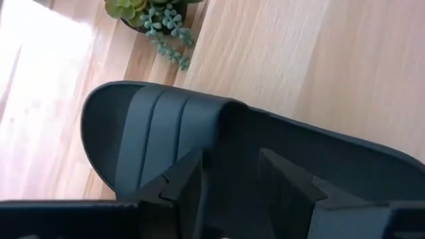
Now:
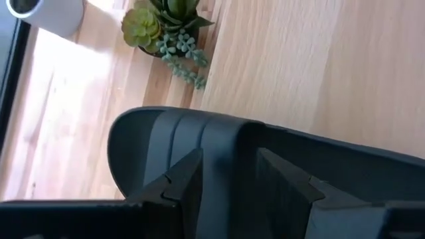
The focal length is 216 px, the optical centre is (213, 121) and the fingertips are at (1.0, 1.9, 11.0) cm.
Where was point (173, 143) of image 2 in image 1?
[152, 120]
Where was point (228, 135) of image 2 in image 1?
[209, 115]
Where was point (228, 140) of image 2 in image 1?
[210, 120]
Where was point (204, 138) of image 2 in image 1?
[184, 116]
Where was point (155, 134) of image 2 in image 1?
[132, 109]
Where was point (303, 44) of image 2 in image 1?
[292, 29]
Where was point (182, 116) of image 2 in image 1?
[162, 92]
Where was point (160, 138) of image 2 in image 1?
[139, 113]
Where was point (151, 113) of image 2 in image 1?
[129, 87]
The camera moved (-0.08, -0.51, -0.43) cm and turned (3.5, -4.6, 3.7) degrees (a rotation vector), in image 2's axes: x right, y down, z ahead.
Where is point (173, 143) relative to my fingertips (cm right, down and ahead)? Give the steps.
Match in image 1: (152, 120)
Lens distortion: small
Corrected for the turn = (152, 120) rotated by (-3.5, 4.6, -3.7) degrees = (171, 136)
Disparity in y = 136 − 143 = -7 px, too small to triangulate
Depth ≈ 13.6 cm
Right of the camera = (x − centre x) × depth ÷ focal length = (173 − 213) × 13.6 ÷ 216 = -2.5 cm
Down from the camera = (y − centre y) × depth ÷ focal length = (143 − 121) × 13.6 ÷ 216 = 1.4 cm
Offset = (right, down, depth) − fingertips = (-2.5, 1.4, 13.6) − (1.0, 1.9, 11.0) = (-3.5, -0.5, 2.6) cm
Would closing now pinch that exact spot? no
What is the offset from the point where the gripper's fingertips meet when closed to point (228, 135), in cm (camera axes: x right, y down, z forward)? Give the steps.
Match in image 1: (209, 115)
Lens distortion: small
Corrected for the turn = (209, 115) rotated by (-3.5, 4.6, -3.7) degrees = (226, 128)
Disparity in y = 128 − 135 = -7 px, too small to triangulate
Depth ≈ 11.5 cm
Right of the camera = (x − centre x) × depth ÷ focal length = (228 − 213) × 11.5 ÷ 216 = 0.8 cm
Down from the camera = (y − centre y) × depth ÷ focal length = (135 − 121) × 11.5 ÷ 216 = 0.7 cm
Offset = (right, down, depth) − fingertips = (0.8, 0.7, 11.5) − (1.0, 1.9, 11.0) = (-0.2, -1.2, 0.5) cm
Would closing now pinch that exact spot? maybe
